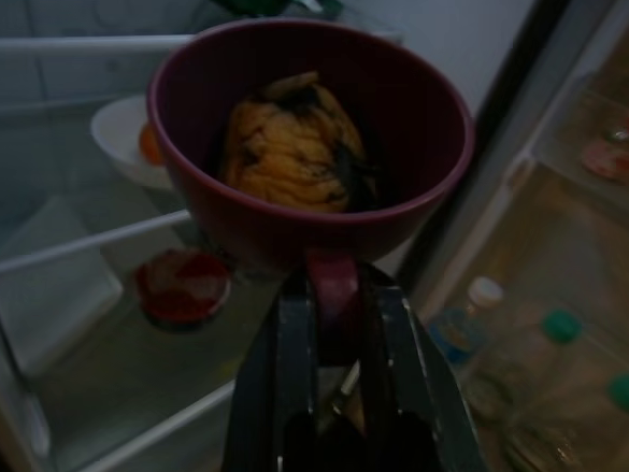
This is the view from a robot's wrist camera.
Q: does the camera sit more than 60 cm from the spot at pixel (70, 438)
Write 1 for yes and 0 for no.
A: 0
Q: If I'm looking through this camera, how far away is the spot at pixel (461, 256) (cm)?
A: 45.1
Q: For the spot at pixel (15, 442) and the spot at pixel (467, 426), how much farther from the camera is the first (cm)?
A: 24.3
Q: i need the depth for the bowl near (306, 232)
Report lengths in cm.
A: 10.1
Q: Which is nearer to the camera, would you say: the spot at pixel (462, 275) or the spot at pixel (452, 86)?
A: spot at pixel (452, 86)
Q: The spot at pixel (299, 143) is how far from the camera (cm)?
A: 14.3
